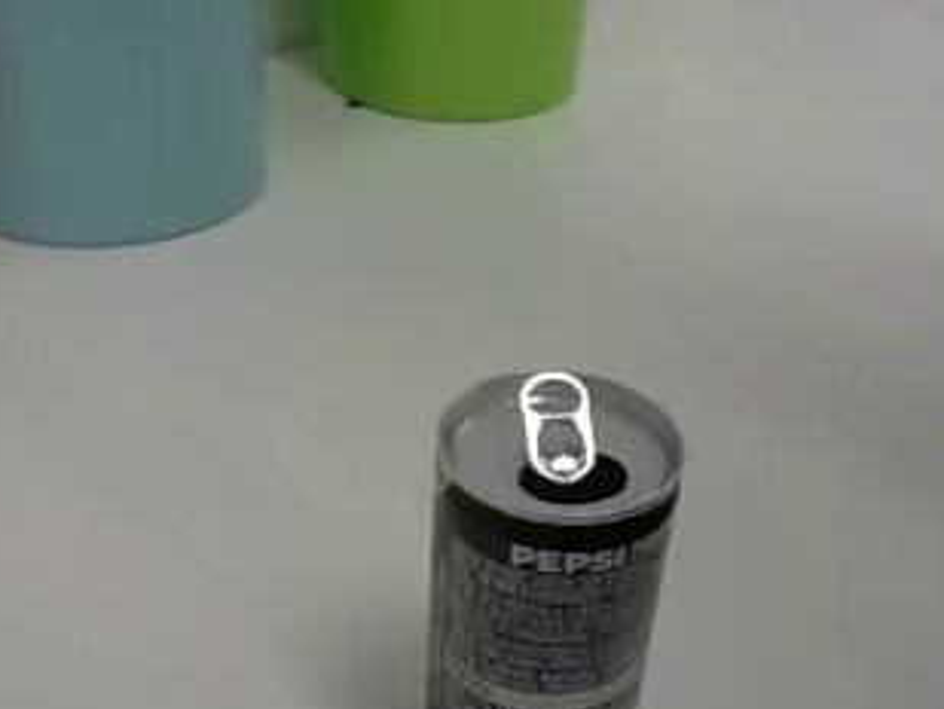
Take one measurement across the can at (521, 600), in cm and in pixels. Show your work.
True size: about 4.9 cm
Edges: (433, 596), (656, 607)
Apparent size = sqrt((656 - 433)^2 + (607 - 596)^2) = 223 px
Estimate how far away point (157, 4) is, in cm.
47.4
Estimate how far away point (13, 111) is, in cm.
48.6
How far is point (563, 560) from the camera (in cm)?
24.1
